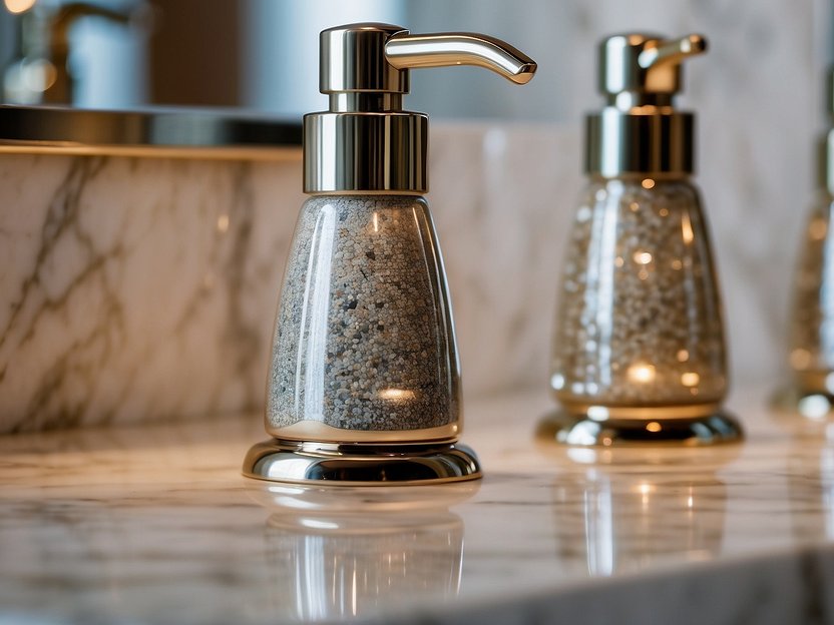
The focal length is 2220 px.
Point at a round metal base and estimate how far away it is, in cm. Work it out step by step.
Location: (360, 464)
Opposite edges: (246, 461), (479, 466)
Span in pixels = √((479 − 246)² + (466 − 461)²) = 233 px
Physical span ≈ 8.4 cm
Depth = focal length × physical span / span in pixels = 2220 × 8.4 / 233 = 80.0 cm
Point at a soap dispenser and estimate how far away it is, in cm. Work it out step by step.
Location: (369, 278)
Opposite edges: (350, 480), (394, 27)
Span in pixels = √((394 − 350)² + (480 − 27)²) = 455 px
Physical span ≈ 16.3 cm
Depth = focal length × physical span / span in pixels = 2220 × 16.3 / 455 = 79.5 cm
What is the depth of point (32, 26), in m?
0.965
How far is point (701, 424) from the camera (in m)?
0.922
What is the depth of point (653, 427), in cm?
90.9
